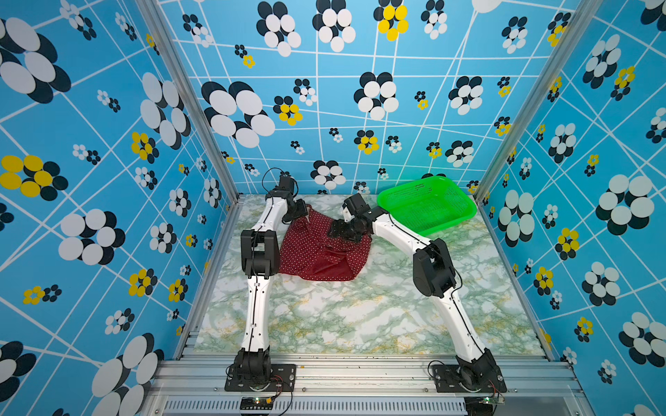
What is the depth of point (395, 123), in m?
0.988
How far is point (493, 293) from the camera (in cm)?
92.2
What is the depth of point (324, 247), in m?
1.012
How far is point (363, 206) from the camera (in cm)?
84.4
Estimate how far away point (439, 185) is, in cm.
116.9
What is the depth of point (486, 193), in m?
1.210
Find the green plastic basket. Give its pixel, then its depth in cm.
(427, 205), 118.6 cm
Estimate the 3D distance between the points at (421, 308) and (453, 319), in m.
0.255
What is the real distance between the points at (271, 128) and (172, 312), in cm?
73.7
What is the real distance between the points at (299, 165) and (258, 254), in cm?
54.6
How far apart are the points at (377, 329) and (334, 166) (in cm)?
69.1
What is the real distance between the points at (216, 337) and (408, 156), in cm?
100.0
